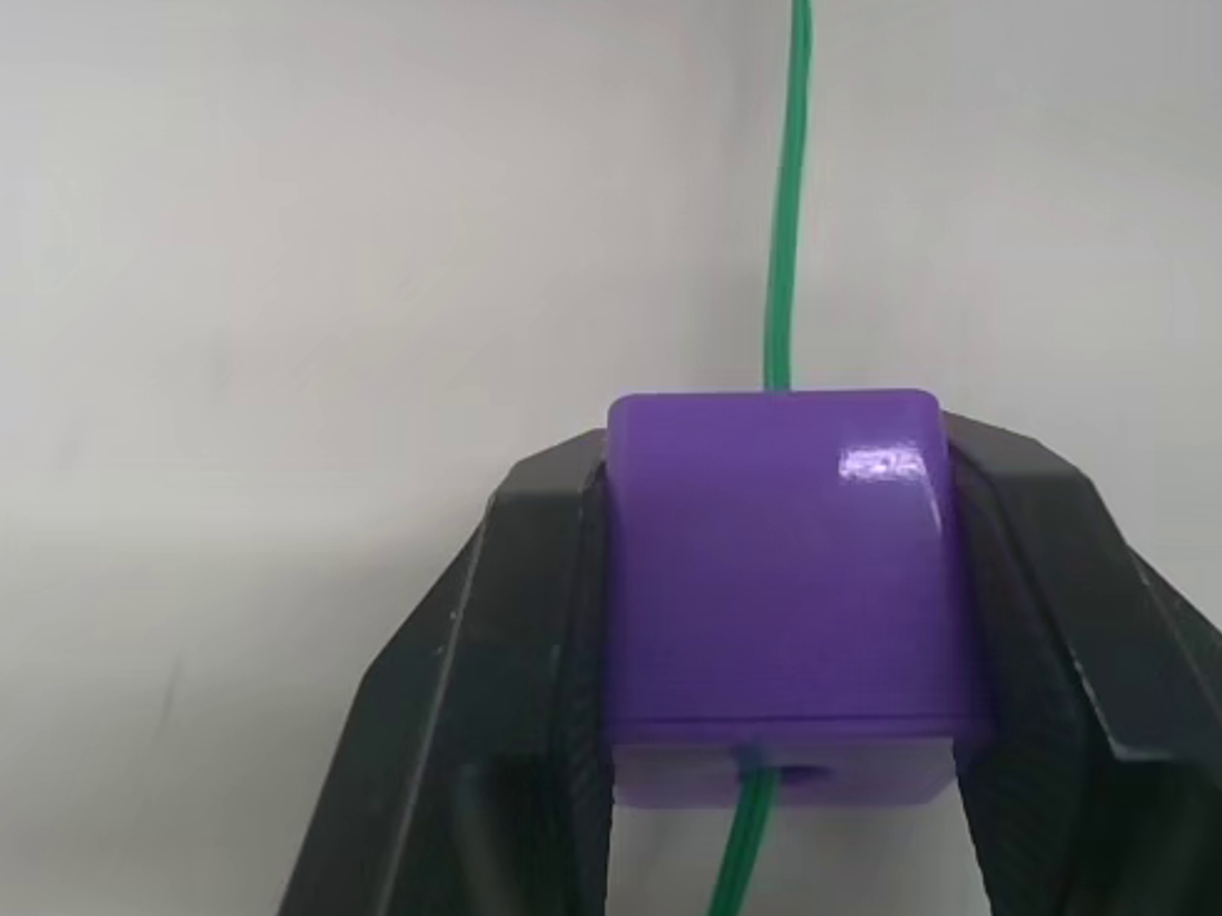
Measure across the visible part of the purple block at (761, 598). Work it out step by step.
True size: about 2.7 cm
Edges: (609, 600), (968, 596)
Size in the image = sqrt((968 - 609)^2 + (600 - 596)^2) = 359 px
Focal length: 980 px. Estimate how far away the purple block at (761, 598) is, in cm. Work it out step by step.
Distance from the camera = focal length * true size / size in the image = 980 * 2.7 / 359 = 7.4 cm
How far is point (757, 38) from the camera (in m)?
0.123
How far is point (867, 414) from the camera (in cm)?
8.2
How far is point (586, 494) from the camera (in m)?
0.077
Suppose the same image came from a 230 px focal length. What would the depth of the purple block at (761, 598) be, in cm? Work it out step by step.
Distance from the camera = focal length * true size / size in the image = 230 * 2.7 / 359 = 1.7 cm
